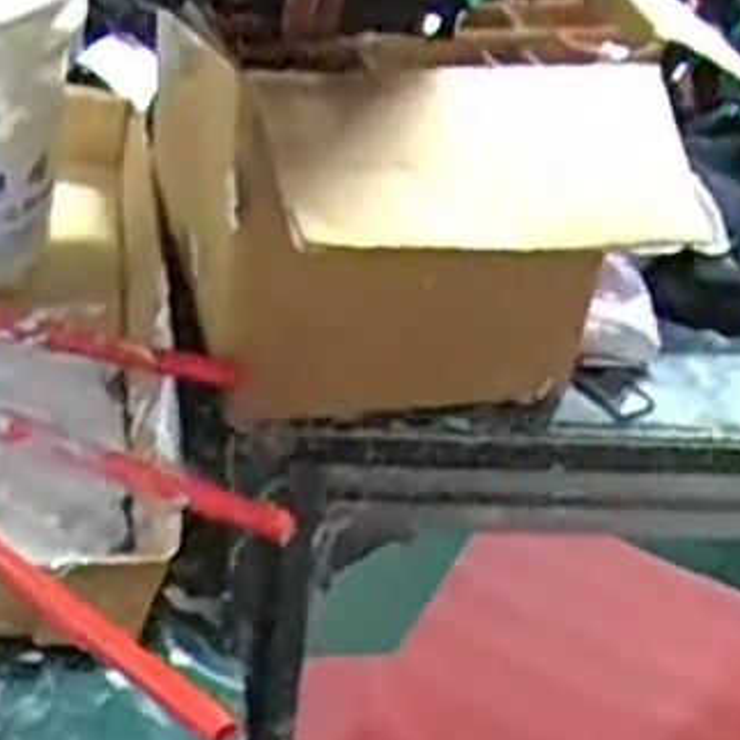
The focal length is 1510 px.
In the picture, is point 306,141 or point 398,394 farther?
point 398,394

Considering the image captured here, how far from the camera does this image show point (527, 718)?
1.006 m

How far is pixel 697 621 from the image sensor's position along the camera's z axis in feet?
3.637

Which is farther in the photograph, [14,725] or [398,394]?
[398,394]

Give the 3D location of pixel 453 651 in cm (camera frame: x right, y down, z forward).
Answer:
(5.8, 19.3, 103.3)

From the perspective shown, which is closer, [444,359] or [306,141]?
[306,141]

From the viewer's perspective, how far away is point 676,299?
2.158 ft

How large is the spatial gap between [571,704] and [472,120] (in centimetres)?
61.0

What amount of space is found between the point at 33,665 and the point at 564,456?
23.4 cm

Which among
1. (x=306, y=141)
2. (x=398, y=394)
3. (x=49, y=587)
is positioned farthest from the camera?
(x=398, y=394)

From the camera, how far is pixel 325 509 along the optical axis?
605mm

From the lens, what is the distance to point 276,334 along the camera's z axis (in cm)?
53.8

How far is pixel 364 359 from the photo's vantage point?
59.4cm

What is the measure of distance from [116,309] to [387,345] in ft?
0.381

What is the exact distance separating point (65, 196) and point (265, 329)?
20.8cm

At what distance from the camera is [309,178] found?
0.456 m

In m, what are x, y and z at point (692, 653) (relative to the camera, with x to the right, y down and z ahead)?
(0.234, 0.207, 1.113)

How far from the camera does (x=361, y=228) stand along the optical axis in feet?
1.483

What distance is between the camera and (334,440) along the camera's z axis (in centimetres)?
58.0

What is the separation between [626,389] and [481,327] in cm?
6.4

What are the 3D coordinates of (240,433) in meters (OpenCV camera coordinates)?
(-0.049, 0.024, 0.575)

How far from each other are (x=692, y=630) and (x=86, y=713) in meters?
0.737

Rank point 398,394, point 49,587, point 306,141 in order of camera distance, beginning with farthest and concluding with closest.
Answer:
1. point 398,394
2. point 306,141
3. point 49,587
